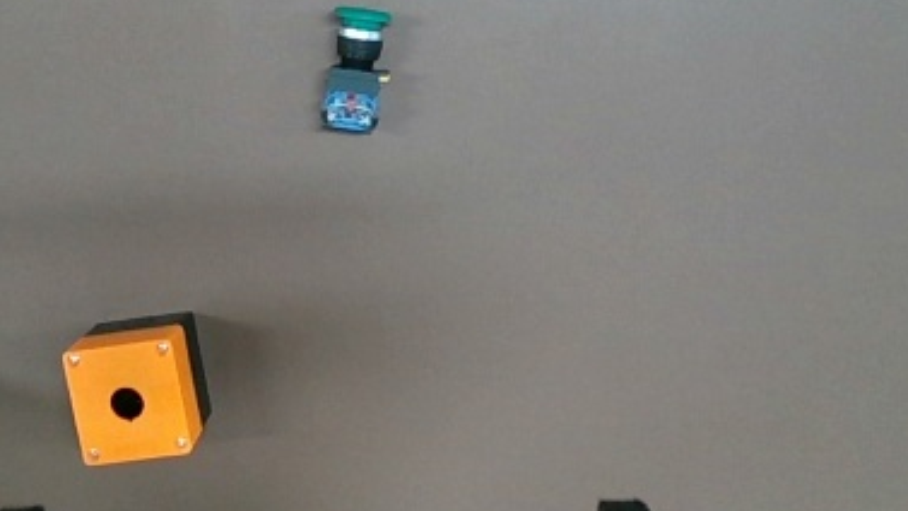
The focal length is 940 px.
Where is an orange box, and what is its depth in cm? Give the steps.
Location: (136, 382)
Opposite edges: (125, 322), (150, 457)
Size in the image = √((150 − 125)² + (457 − 322)²) = 137 px
Real size ≈ 8.9 cm
Distance = focal length × real size ÷ size in the image = 940 × 8.9 ÷ 137 = 61.1 cm
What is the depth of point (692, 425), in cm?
64.9
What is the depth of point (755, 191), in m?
0.622
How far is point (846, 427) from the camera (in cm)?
64.6
